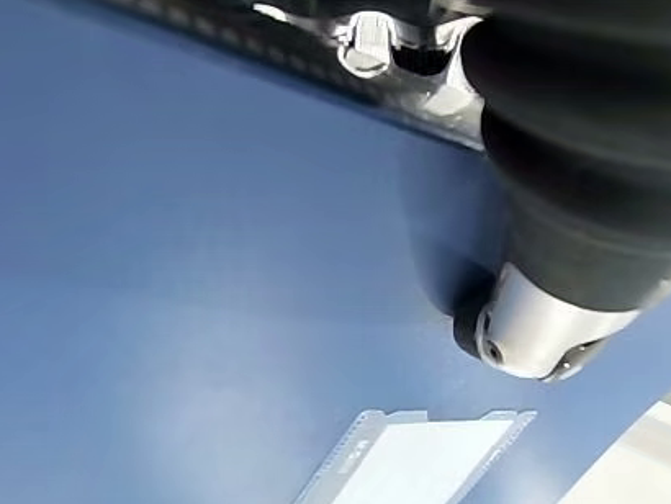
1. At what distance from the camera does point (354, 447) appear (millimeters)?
140mm
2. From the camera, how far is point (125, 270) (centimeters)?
9cm
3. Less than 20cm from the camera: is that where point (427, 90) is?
yes
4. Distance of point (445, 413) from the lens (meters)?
0.14m
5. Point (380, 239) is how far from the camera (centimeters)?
10cm
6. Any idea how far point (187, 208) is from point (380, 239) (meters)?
0.04m
